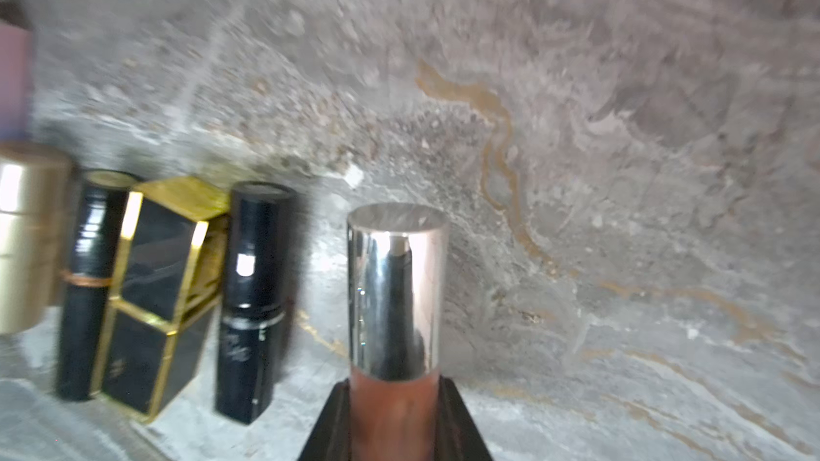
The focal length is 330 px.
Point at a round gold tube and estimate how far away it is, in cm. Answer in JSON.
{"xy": [17, 240], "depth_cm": 11.2}
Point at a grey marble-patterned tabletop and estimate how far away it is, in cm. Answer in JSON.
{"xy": [655, 179], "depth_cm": 9.7}
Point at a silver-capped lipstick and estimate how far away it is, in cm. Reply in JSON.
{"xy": [397, 290], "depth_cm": 7.0}
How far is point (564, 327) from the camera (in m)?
0.11
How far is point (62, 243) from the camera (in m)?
0.12
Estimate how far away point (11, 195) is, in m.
0.11
